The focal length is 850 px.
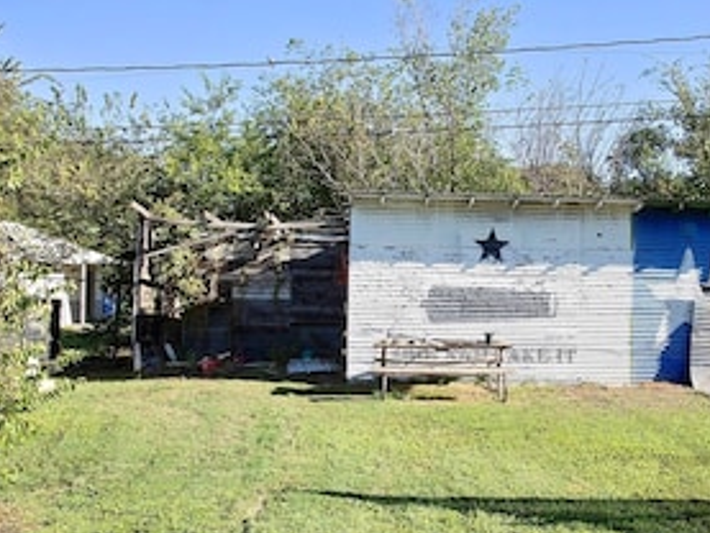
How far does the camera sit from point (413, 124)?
21.6m

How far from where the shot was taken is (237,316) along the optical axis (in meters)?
15.4

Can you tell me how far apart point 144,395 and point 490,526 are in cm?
721

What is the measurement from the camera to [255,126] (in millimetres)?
22291

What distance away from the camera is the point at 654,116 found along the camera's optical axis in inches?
833

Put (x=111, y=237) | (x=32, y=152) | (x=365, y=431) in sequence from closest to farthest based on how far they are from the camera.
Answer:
1. (x=365, y=431)
2. (x=32, y=152)
3. (x=111, y=237)

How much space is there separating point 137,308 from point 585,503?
33.9ft

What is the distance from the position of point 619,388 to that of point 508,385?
1.68 m

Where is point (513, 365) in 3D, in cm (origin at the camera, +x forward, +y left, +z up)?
(1290, -249, -154)

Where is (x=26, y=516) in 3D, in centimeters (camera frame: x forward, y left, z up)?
(569, 206, -160)

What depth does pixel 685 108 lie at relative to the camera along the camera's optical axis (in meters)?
20.4

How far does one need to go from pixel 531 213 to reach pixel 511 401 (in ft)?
10.6

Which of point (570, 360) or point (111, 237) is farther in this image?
point (111, 237)

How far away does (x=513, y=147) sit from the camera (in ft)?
74.7

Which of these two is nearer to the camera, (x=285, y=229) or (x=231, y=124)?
(x=285, y=229)

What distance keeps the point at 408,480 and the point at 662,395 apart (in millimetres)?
6477

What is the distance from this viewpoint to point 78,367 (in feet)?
50.5

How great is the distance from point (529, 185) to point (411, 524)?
59.9ft

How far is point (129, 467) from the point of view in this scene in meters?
7.07

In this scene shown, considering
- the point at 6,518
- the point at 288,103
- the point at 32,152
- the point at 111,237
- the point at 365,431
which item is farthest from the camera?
the point at 288,103

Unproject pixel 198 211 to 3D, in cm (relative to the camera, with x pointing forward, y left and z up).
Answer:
(1754, 302, 108)

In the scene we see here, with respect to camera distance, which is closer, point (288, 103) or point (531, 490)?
point (531, 490)

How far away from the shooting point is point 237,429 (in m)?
8.92
